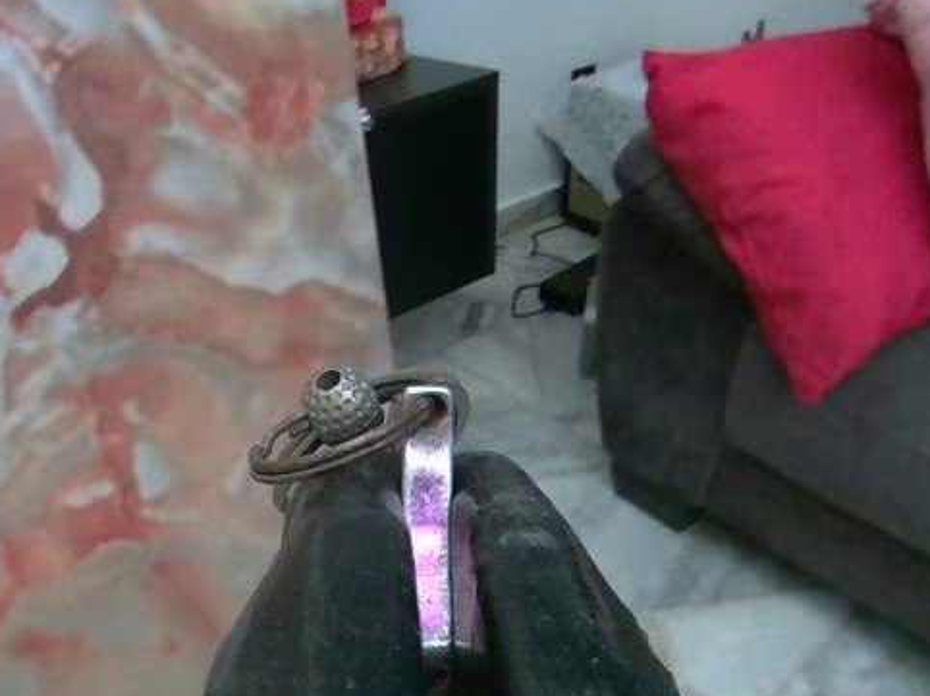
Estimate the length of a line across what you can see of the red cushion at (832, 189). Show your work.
Real size ≈ 33.4 cm
Endpoints: (751, 44), (910, 328)
Apparent size = √((910 - 751)² + (328 - 44)²) = 325 px
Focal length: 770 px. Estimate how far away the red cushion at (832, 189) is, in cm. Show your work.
Distance from the camera = focal length × real size / apparent size = 770 × 33.4 / 325 = 79.1 cm
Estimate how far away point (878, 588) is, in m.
0.859
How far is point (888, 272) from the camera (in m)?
0.714
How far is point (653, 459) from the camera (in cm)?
104.5
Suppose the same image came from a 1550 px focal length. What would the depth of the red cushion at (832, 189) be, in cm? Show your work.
Distance from the camera = focal length × real size / apparent size = 1550 × 33.4 / 325 = 159.3 cm
